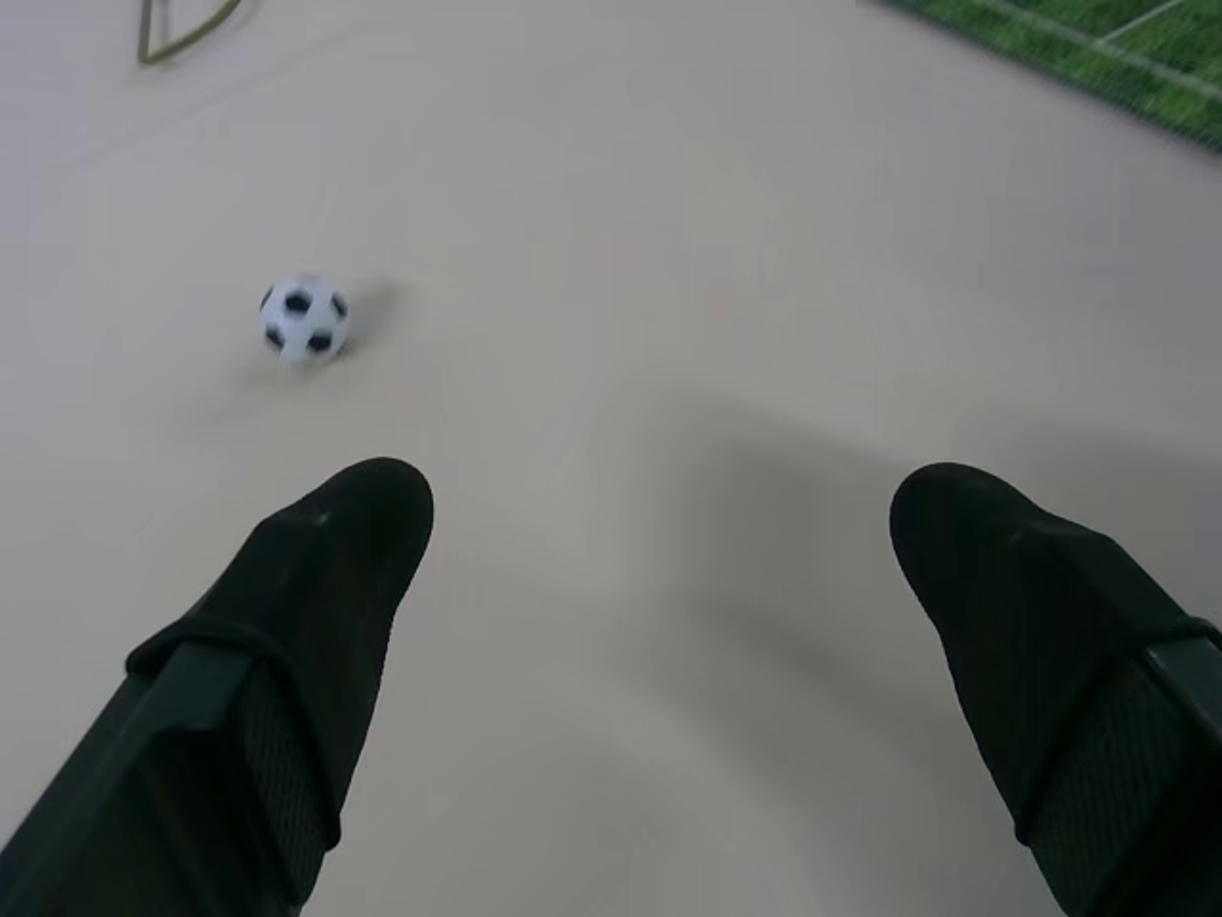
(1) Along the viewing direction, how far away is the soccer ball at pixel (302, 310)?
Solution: About 8.4in from the camera.
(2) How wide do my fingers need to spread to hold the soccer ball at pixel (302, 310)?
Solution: roughly 1.0in
